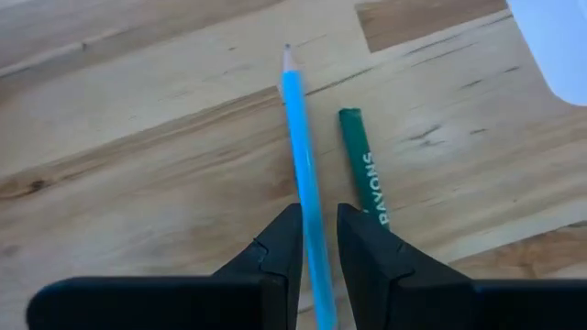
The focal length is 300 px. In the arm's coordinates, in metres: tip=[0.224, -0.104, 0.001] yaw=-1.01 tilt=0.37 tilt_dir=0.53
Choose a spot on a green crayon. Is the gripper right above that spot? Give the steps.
Green crayon: pixel (364, 174)
Spot straight below the gripper: (320, 215)
Offset right in the picture ~ 0.019 m
Offset up in the picture ~ 0.017 m
Picture right, in the arm's axes = (cos(yaw), sin(yaw)) = (cos(-1.01), sin(-1.01)) = (0.532, -0.847)
Picture up, in the arm's axes = (-sin(yaw), cos(yaw)) = (0.847, 0.532)
Move = offset right * picture right + offset up * picture up = 0.019 * (0.532, -0.847) + 0.017 * (0.847, 0.532) = (0.025, -0.007) m
Goal = tip + move = (0.224, -0.104) + (0.025, -0.007) = (0.249, -0.111) m
Length of the move = sqrt(0.025**2 + (-0.007)**2) = 0.026 m
Lined up (within 0.02 m)? 0.026 >= 0.02, so no
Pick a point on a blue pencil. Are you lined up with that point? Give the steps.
Blue pencil: pixel (303, 157)
Spot straight below the gripper: (320, 215)
Offset right in the picture ~ -0.006 m
Offset up in the picture ~ 0.024 m
Picture right, in the arm's axes = (cos(yaw), sin(yaw)) = (cos(-1.01), sin(-1.01)) = (0.532, -0.847)
Picture up, in the arm's axes = (-sin(yaw), cos(yaw)) = (0.847, 0.532)
Move = offset right * picture right + offset up * picture up = -0.006 * (0.532, -0.847) + 0.024 * (0.847, 0.532) = (0.017, 0.018) m
Goal = tip + move = (0.224, -0.104) + (0.017, 0.018) = (0.241, -0.086) m
Length of the move = sqrt(0.017**2 + 0.018**2) = 0.025 m
Lined up (within 0.02 m)? 0.025 >= 0.02, so no
